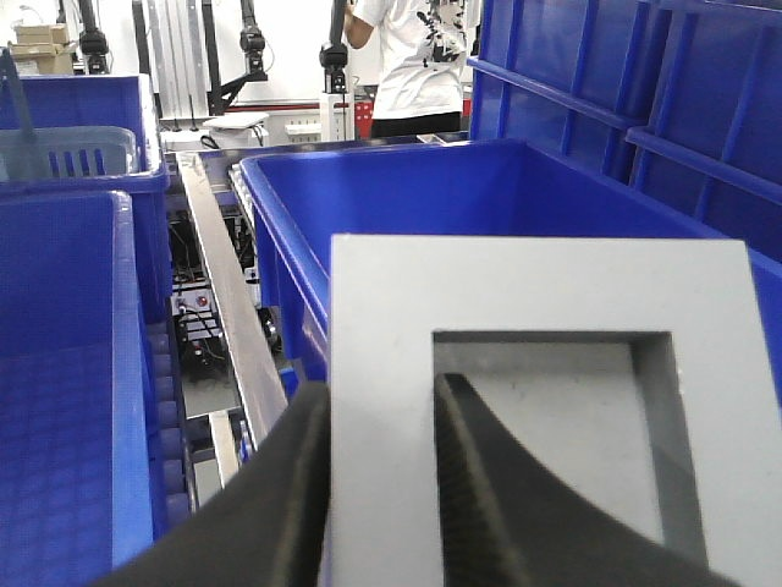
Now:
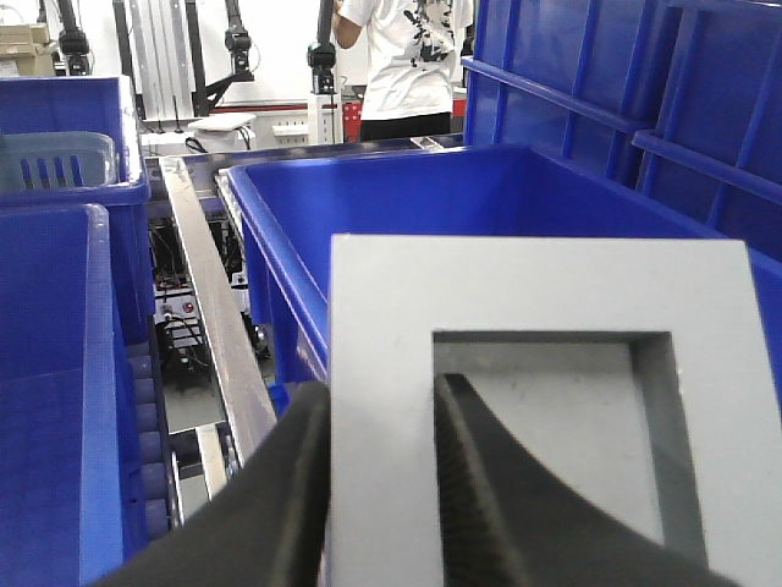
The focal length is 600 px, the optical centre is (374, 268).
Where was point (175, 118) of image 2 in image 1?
[190, 116]
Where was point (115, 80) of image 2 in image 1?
[135, 78]
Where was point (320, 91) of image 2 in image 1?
[332, 90]
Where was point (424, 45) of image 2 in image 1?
[436, 46]
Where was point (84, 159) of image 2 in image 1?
[107, 151]
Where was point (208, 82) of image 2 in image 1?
[223, 82]
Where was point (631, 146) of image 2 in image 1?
[624, 142]
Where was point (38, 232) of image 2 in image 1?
[68, 217]
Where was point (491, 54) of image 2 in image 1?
[495, 54]
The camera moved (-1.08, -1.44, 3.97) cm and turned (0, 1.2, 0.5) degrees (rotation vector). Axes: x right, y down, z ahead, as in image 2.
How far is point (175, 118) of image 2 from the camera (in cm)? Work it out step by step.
Same point in image 1: (190, 116)
Lens distortion: small
Corrected for the turn = (190, 116) rotated by (0, -1.2, -0.5) degrees = (175, 117)
Disparity in y = 117 − 118 = -1 px, too small to triangulate
Depth by eye ≈ 218.4 cm
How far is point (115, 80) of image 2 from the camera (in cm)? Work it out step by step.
Same point in image 1: (135, 78)
Lens distortion: small
Corrected for the turn = (135, 78) rotated by (0, -1.2, -0.5) degrees = (119, 79)
Disparity in x = 119 − 115 = 4 px, too small to triangulate
Depth by eye ≈ 86.5 cm
